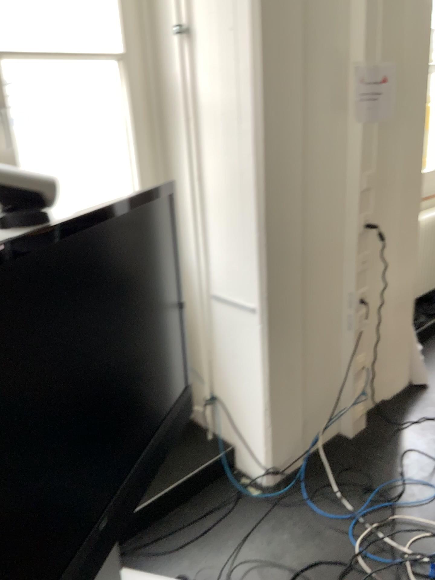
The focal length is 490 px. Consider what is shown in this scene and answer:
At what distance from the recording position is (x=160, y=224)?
149 cm

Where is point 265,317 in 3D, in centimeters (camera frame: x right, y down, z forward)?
(19, 13, 192)

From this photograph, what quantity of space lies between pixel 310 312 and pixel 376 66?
107 cm

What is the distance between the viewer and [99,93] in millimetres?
2109

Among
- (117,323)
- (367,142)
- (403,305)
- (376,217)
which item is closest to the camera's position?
(117,323)

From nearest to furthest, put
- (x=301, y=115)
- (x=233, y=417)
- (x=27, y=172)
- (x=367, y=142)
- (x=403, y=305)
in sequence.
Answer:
(x=27, y=172), (x=301, y=115), (x=367, y=142), (x=233, y=417), (x=403, y=305)

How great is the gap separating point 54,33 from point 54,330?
4.23 ft

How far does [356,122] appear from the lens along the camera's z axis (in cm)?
199

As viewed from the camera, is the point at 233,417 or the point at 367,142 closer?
the point at 367,142

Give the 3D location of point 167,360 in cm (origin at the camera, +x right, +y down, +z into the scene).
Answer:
(-16, 25, 159)

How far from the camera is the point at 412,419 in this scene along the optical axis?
2.57 meters

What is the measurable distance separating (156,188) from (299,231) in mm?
713

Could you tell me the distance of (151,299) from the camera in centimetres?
145

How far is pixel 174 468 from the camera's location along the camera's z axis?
2102mm

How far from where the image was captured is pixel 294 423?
2230mm

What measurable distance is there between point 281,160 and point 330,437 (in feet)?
4.70

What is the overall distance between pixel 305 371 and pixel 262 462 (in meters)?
0.45

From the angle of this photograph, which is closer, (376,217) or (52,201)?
(52,201)

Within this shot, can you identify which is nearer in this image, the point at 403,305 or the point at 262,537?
the point at 262,537

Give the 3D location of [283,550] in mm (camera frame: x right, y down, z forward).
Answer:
(254, 1016, 1859)

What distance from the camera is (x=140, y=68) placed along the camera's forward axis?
1979 millimetres

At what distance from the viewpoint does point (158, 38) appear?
1.91m

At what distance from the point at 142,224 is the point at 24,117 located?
0.68 m
